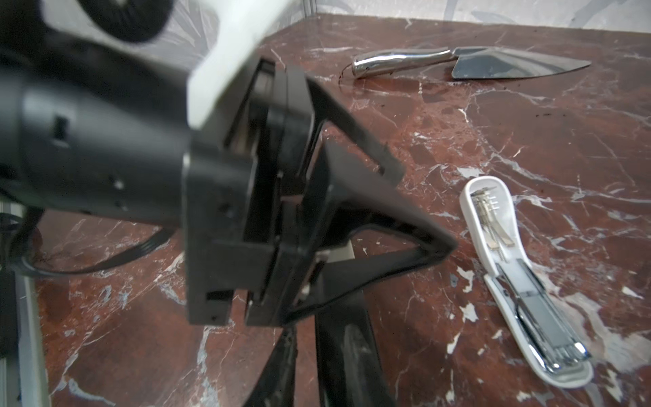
How close are the fingertips to the shiny metal trowel, distance-wise?
about 362 millimetres
how far is the white stapler in front of gripper along the direction its pointing
about 41 millimetres
Do I correct left or right to get aligned with the white stapler?
right
